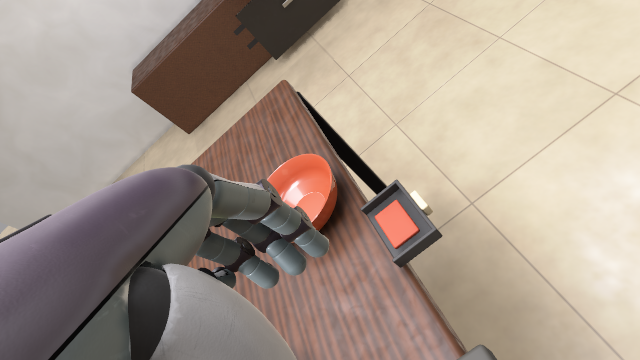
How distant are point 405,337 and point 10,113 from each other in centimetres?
365.3

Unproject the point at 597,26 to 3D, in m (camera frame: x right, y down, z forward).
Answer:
(1.071, -0.592, 1.530)

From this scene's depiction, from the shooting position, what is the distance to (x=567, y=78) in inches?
58.68

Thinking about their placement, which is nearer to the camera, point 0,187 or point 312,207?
point 312,207

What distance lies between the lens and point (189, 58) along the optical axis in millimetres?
2886

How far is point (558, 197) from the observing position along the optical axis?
1288mm

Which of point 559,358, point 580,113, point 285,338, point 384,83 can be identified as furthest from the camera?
point 384,83

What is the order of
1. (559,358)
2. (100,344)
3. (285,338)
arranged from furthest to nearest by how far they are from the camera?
(559,358) > (285,338) > (100,344)

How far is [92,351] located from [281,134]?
3.067 feet

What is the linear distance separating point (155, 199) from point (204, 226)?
0.057ft

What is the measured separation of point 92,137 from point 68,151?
240 millimetres

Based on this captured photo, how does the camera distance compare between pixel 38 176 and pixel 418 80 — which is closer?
pixel 418 80

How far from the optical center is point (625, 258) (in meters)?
1.099

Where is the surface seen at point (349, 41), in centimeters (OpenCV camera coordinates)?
(18.9, -88.7, 254.0)

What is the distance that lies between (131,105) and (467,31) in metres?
2.708

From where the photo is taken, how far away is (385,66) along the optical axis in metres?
2.184

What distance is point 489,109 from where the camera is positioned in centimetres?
162.7

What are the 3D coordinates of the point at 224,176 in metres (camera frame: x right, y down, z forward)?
(-0.251, -0.009, 1.041)

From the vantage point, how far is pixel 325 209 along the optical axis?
2.230 ft

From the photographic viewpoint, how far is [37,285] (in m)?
0.062

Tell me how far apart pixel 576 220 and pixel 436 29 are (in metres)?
1.277

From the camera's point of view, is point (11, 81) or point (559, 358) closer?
point (559, 358)

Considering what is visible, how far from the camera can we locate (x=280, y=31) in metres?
2.747
